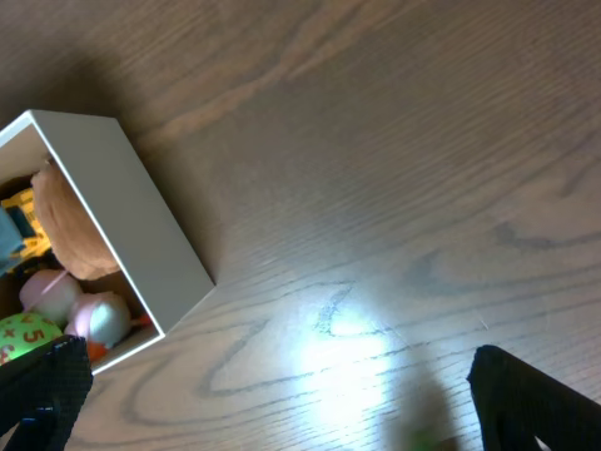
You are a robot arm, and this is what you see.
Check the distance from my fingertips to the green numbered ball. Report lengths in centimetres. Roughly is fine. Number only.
33
